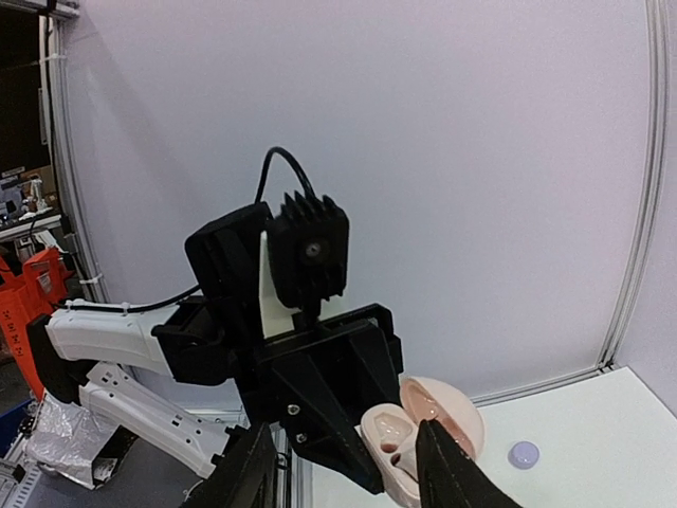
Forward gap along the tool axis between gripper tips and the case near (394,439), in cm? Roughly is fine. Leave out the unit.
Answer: 2
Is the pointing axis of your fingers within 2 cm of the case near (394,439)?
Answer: No.
